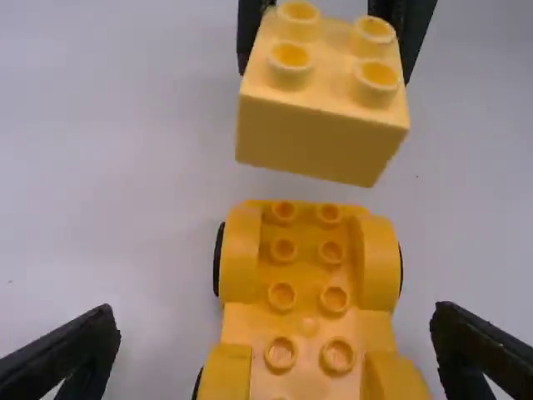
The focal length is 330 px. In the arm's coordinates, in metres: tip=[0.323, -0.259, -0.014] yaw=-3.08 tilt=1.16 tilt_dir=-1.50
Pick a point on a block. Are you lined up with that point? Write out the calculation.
Block: pixel (321, 104)
Spot straight below the gripper: (275, 321)
Error right in the image ≈ 0.009 m
Error up in the image ≈ 0.017 m
Image right, in the arm's axes = (cos(yaw), sin(yaw)) = (cos(-3.08), sin(-3.08)) = (-0.998, -0.062)
Image up, in the arm's axes = (-sin(yaw), cos(yaw)) = (0.062, -0.998)
Move = error right × image right + error up × image up = 0.009 × (-0.998, -0.062) + 0.017 × (0.062, -0.998) = (-0.008, -0.018) m
New position = tip + move = (0.323, -0.259) + (-0.008, -0.018) = (0.315, -0.277) m
Distance to move = √((-0.008)² + (-0.018)²) = 0.01970 m
Lined up (within 0.02 m)? 0.01970 < 0.02, so yes
